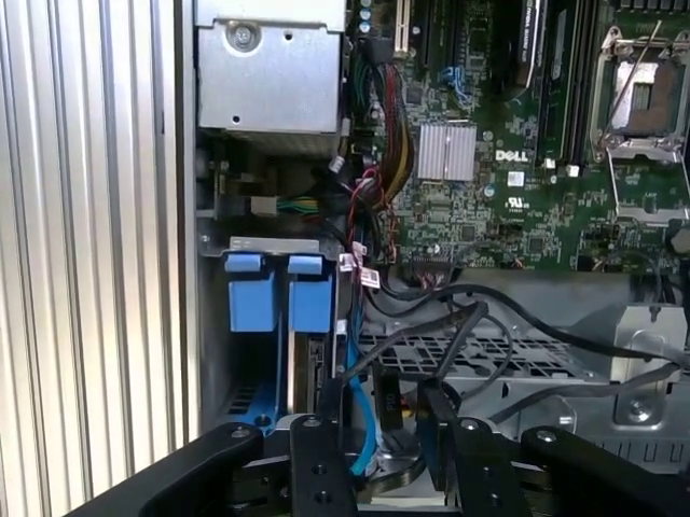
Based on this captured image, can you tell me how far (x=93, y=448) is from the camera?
37.3 centimetres

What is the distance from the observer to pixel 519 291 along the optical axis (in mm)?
376

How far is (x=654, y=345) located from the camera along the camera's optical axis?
0.28m

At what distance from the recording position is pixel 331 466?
9.4 cm

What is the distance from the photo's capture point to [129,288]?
1.167 ft

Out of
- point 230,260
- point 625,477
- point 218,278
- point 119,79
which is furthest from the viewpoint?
point 119,79

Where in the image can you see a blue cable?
(370, 424)

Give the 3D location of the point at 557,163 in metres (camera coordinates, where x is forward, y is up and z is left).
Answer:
(0.331, 0.079, -0.167)

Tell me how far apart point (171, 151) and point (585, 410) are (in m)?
0.37

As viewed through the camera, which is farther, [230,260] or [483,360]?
[483,360]

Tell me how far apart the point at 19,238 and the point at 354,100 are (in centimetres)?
29.3

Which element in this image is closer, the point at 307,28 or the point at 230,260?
the point at 307,28

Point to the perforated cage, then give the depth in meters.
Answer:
(485,355), 0.328 meters

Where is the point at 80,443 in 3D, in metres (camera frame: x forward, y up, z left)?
(0.371, -0.158, 0.232)

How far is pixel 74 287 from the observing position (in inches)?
13.99

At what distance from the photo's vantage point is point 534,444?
10.8 centimetres

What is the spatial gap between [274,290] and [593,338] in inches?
9.27

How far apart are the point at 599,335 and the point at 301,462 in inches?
11.01

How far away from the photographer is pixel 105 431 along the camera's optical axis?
1.220ft
